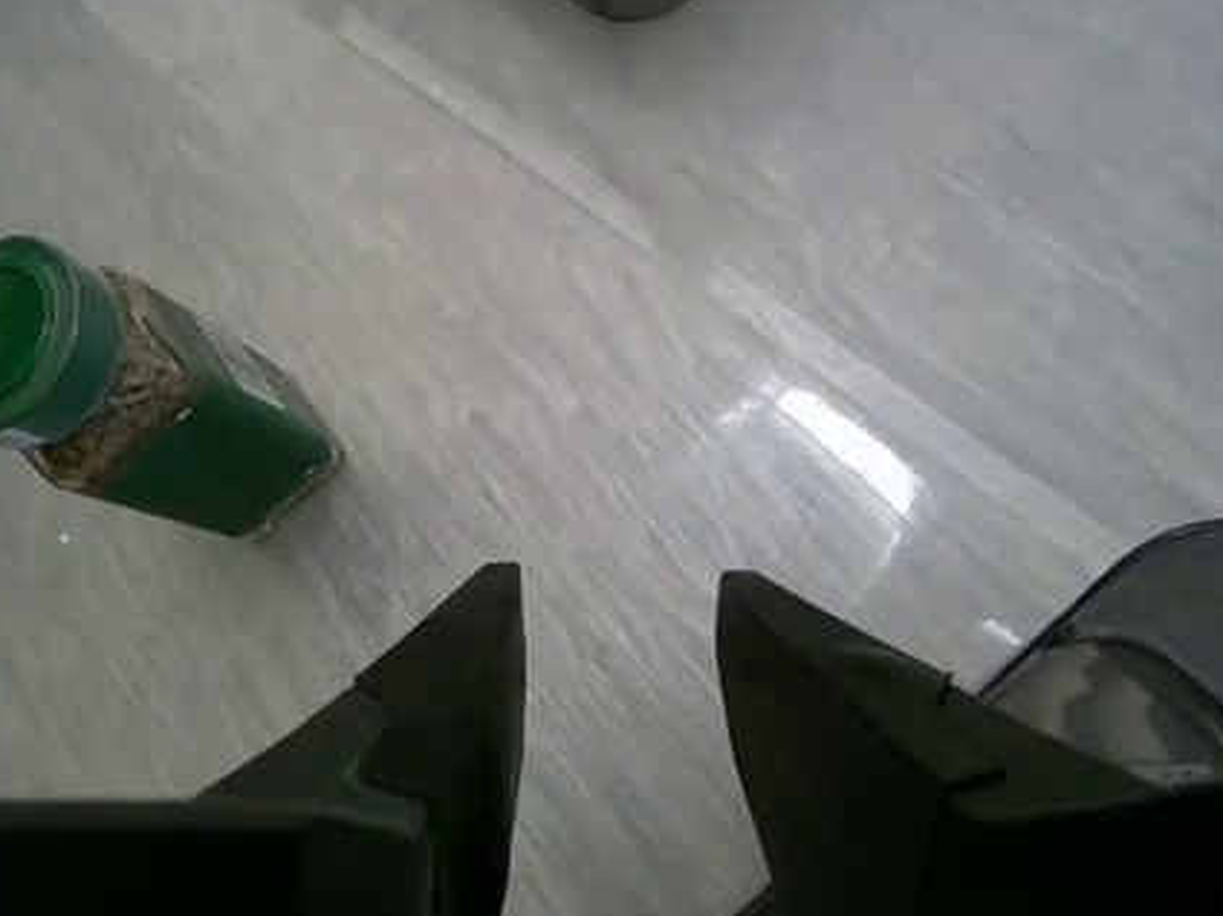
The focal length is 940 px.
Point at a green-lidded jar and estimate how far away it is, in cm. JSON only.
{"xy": [73, 371], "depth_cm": 19.3}
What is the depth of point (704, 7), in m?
0.29
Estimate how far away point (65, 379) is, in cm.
19.2
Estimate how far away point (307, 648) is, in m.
0.27
